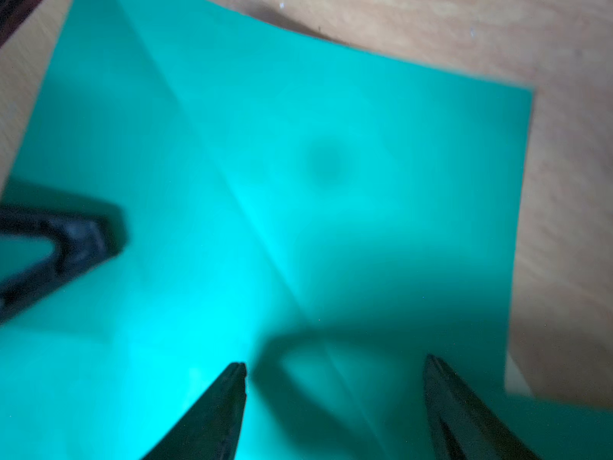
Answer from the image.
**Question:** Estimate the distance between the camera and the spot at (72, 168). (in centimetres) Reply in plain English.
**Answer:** The camera depth at the spot at (72, 168) is 11.8 cm.

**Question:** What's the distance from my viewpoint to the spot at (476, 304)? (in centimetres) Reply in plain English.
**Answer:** In this image, the depth of the spot at (476, 304) is roughly 9.5 cm.

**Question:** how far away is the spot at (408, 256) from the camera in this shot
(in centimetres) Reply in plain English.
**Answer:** The spot at (408, 256) lies at roughly 10.3 cm from the camera.

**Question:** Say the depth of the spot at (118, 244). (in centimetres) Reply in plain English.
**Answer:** The picture puts the spot at (118, 244) at a depth of 11.4 cm.

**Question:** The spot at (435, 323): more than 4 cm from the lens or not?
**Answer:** yep

